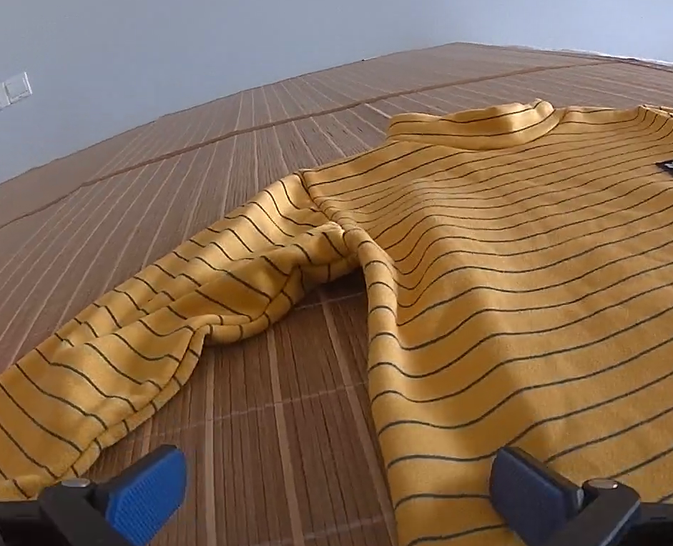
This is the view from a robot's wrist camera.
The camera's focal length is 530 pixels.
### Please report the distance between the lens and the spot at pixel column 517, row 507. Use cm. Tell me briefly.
About 11.9 cm.

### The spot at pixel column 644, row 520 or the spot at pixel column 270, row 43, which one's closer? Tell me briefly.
The spot at pixel column 644, row 520, by the look of it.

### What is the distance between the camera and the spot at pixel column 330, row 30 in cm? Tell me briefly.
156.0 cm or so.

